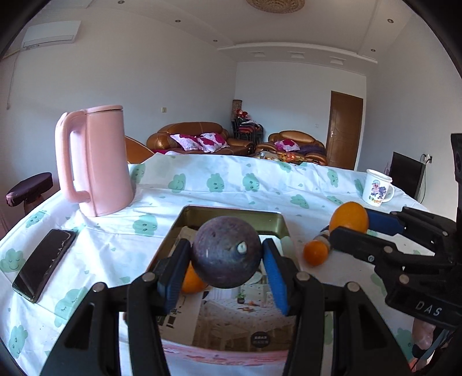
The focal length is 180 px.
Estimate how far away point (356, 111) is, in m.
3.050
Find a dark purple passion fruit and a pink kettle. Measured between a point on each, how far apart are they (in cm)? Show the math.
Dark purple passion fruit: pixel (227, 252), depth ≈ 9.8 cm
Pink kettle: pixel (95, 162), depth ≈ 25.9 cm
Difference in the image plane ≈ 26.3 cm
Depth difference = 25.9 - 9.8 = 16.1 cm
Total distance = √(difference in the image plane² + depth difference²) = √(26.3² + 16.1²) = 30.8 cm
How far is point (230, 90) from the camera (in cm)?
413.6
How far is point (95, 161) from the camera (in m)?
0.259
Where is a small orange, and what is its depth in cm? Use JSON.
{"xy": [316, 252], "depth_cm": 20.6}
